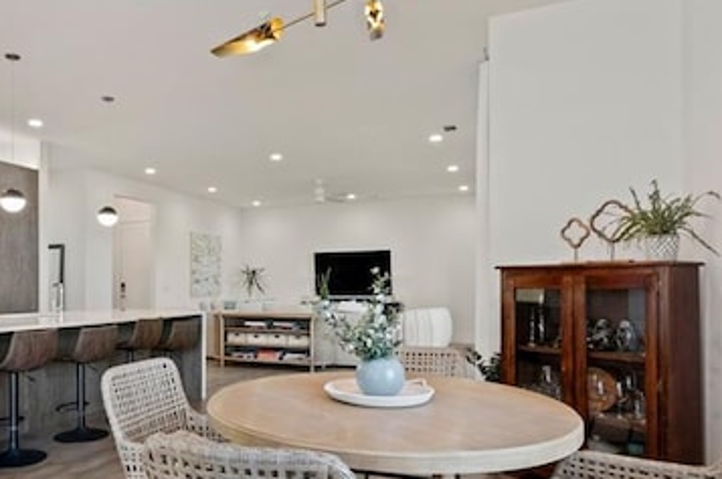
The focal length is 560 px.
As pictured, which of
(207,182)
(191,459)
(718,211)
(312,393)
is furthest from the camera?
(207,182)

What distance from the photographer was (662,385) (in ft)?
9.21

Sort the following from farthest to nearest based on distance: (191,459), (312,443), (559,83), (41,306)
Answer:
1. (41,306)
2. (559,83)
3. (312,443)
4. (191,459)

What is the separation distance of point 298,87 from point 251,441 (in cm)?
371

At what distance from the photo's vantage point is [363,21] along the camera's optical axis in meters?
3.60

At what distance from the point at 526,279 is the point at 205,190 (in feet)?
21.9

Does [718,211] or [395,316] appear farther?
[718,211]

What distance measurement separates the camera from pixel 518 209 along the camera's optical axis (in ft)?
12.1

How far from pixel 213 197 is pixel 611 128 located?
23.7ft

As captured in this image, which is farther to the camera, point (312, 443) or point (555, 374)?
point (555, 374)

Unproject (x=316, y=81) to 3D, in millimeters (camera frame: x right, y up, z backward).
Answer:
(-390, 1239, -4568)

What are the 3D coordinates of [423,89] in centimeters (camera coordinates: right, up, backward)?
(46, 122, -491)

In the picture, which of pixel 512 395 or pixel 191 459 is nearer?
pixel 191 459

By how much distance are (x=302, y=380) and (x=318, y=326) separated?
17.4ft

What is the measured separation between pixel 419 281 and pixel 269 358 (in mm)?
3343

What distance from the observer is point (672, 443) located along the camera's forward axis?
9.09 feet

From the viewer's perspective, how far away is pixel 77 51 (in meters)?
3.66

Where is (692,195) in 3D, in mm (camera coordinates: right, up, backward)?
(1601, 204, -3192)

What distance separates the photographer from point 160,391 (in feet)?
6.91

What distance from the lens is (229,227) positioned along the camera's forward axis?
10395 millimetres

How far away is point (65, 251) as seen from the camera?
6890 millimetres

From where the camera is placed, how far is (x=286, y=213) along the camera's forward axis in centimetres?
1063

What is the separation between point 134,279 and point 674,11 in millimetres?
7489
